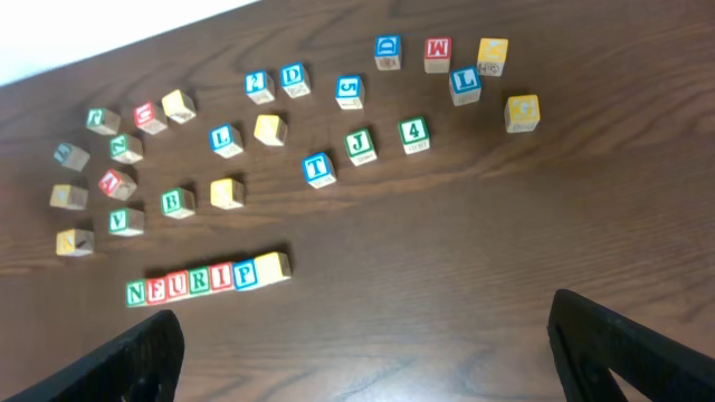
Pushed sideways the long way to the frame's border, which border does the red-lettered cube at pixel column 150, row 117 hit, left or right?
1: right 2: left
1
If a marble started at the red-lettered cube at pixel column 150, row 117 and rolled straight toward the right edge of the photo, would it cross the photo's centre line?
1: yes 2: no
1
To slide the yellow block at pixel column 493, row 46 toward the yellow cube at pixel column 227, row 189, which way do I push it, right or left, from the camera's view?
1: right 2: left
2
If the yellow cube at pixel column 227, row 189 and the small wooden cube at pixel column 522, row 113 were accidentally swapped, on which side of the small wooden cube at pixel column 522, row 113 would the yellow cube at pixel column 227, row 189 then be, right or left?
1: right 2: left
1
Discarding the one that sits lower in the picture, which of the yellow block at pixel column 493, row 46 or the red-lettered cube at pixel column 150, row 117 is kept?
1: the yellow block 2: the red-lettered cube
1
